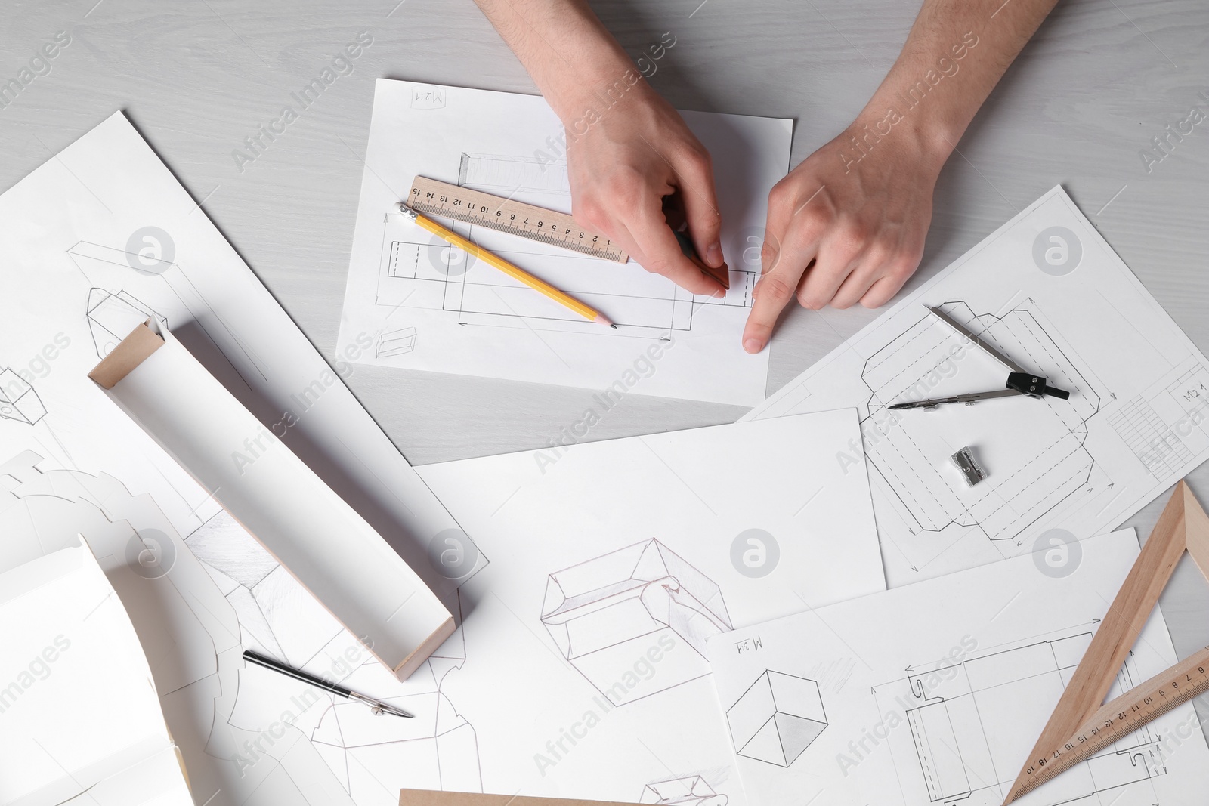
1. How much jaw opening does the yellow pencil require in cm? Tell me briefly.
Just about 0.8 cm.
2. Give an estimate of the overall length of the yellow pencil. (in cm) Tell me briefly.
Around 17.2 cm long.
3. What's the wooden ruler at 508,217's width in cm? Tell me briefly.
About 2.2 cm across.
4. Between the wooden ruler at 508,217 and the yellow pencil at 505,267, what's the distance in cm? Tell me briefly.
About 3.8 cm.
